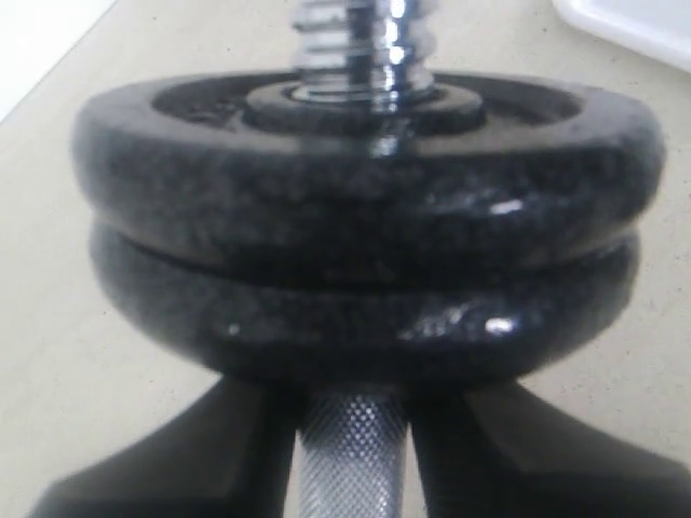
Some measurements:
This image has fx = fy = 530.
(1) Depth of point <629, 383> from the viewer?
(A) 46.9 centimetres
(B) 10.2 centimetres
(C) 100.4 centimetres
(D) 21.9 centimetres
Solution: D
(2) Depth of point <205, 18> from the viewer?
(A) 43.8 centimetres
(B) 71.1 centimetres
Solution: A
(3) Depth of point <493, 23> from the viewer?
(A) 20.7 centimetres
(B) 31.9 centimetres
Solution: B
(4) Depth of point <141, 33> from the viewer?
(A) 24.6 centimetres
(B) 89.1 centimetres
(C) 46.8 centimetres
Solution: C
(5) Depth of point <63, 227> from the viewer?
(A) 19.6 centimetres
(B) 41.2 centimetres
Solution: B
(6) Depth of point <30, 82> from the viewer?
(A) 12.7 centimetres
(B) 24.2 centimetres
(C) 46.2 centimetres
Solution: C
